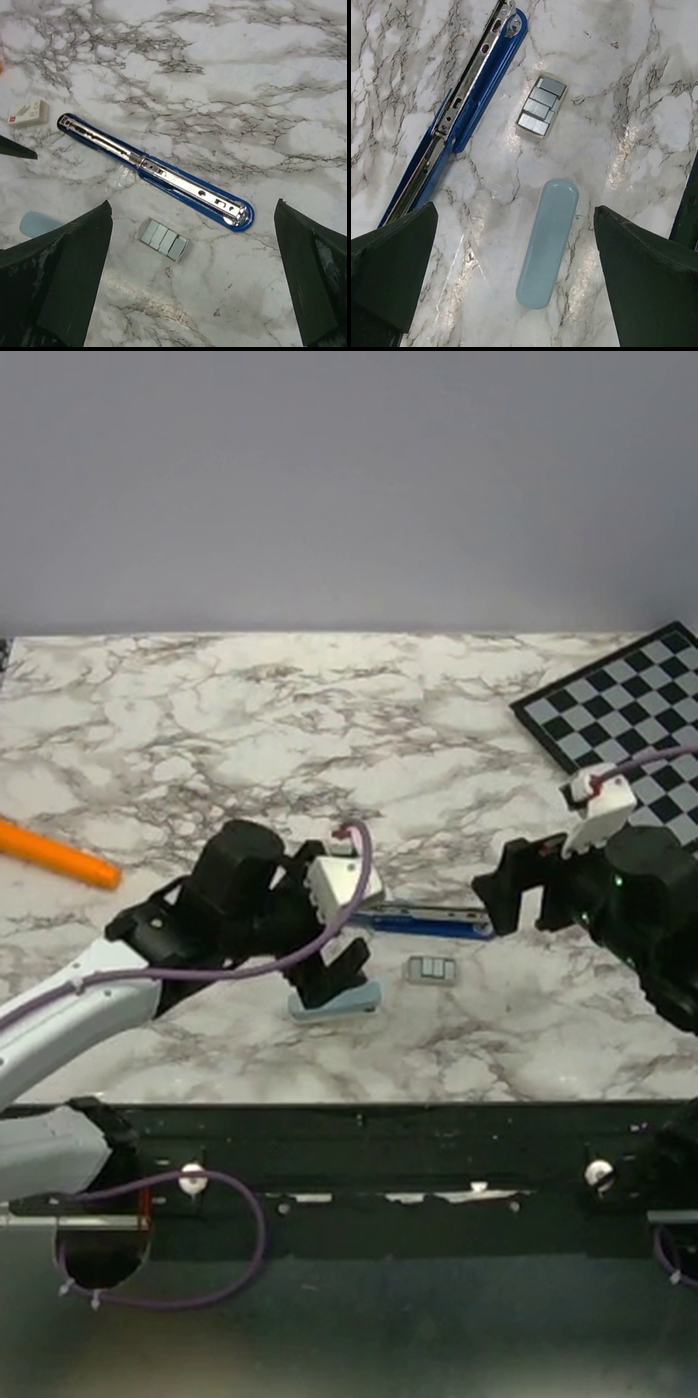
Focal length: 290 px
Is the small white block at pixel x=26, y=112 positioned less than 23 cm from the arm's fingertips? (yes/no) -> no
